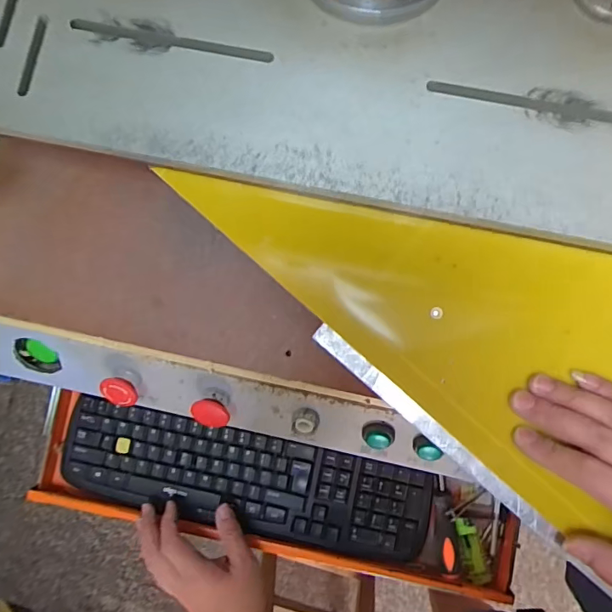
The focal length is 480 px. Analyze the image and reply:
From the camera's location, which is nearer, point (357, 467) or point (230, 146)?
point (230, 146)

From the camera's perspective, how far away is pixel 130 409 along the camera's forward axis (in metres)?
0.549

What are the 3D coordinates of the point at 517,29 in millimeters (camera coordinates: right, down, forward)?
(156, -204, 352)

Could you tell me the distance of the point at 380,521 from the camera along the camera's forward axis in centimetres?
54.5

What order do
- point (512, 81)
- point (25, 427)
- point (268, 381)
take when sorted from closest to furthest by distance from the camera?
point (512, 81)
point (268, 381)
point (25, 427)

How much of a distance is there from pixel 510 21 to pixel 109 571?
1.353m

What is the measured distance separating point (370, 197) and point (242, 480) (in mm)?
371

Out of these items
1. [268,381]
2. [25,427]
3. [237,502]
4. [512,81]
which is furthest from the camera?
[25,427]

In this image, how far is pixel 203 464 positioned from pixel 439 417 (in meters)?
0.313

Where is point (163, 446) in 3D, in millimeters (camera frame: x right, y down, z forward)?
(-165, 163, 555)

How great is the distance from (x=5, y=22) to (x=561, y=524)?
1.857ft

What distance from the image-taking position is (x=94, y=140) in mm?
359

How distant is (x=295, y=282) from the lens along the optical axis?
0.739 m

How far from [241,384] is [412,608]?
3.484ft

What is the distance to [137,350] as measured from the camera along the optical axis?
464 mm

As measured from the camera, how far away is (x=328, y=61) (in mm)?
353

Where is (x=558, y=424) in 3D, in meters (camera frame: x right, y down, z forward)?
(0.167, 0.079, 0.317)

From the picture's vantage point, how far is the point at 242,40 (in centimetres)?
36.2

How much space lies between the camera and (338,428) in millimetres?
489

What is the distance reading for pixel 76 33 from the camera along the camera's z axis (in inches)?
14.67

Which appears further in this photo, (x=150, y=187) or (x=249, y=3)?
(x=150, y=187)

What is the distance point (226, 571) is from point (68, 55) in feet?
1.640

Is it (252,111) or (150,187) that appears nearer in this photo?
(252,111)
